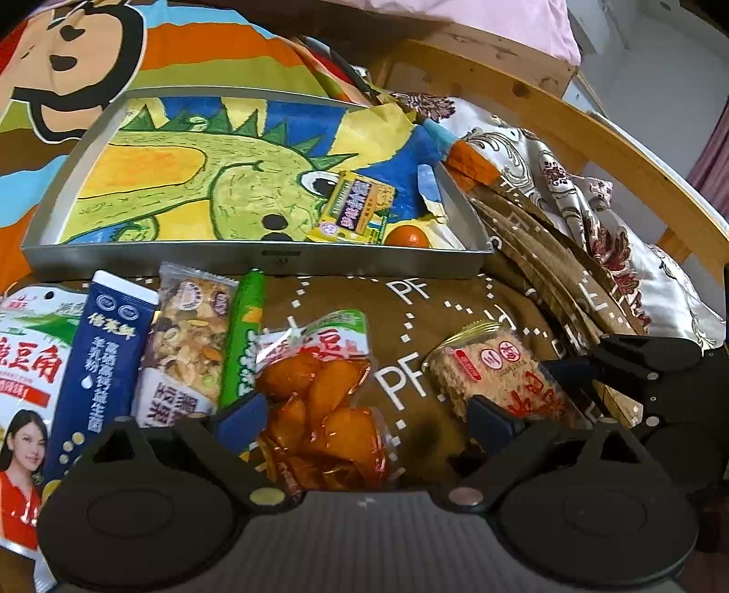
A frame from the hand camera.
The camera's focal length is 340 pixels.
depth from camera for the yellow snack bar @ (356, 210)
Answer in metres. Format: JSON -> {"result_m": 0.265}
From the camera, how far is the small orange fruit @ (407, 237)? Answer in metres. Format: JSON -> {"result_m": 0.236}
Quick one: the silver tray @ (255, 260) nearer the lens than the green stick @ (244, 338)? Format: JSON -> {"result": false}
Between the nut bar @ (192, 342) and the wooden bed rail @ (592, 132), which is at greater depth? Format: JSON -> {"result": "wooden bed rail"}
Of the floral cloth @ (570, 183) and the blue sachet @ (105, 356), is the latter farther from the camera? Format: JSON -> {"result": false}
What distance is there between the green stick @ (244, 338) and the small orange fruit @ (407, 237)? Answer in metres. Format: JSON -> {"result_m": 0.135}
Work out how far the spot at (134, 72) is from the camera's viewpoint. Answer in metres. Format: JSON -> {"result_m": 0.252}
